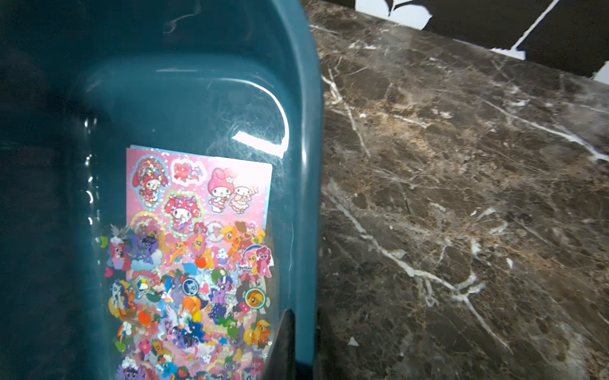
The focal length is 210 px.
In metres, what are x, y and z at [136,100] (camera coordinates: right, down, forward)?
(-0.092, -0.049, 0.119)

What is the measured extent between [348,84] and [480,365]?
1.008 feet

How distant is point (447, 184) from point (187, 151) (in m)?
0.25

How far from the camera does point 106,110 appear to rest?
122 millimetres

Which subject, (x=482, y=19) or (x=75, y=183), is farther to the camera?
(x=482, y=19)

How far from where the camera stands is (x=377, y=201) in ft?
0.72

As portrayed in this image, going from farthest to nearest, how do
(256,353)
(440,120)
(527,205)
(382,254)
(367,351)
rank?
1. (440,120)
2. (527,205)
3. (382,254)
4. (367,351)
5. (256,353)

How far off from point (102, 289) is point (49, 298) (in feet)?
0.07

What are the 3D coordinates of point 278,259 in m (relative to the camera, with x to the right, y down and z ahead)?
(-0.013, 0.033, 0.118)

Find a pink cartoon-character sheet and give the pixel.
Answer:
(197, 183)

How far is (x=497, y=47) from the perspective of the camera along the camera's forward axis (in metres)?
0.34

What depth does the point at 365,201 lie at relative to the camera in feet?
0.72

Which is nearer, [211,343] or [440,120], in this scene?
[211,343]

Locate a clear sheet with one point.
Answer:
(184, 295)

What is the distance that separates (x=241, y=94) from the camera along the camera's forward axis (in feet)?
0.37

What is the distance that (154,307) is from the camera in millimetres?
128

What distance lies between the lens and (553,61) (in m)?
0.32

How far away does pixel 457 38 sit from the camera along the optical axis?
1.134 ft

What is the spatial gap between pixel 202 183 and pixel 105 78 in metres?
0.07
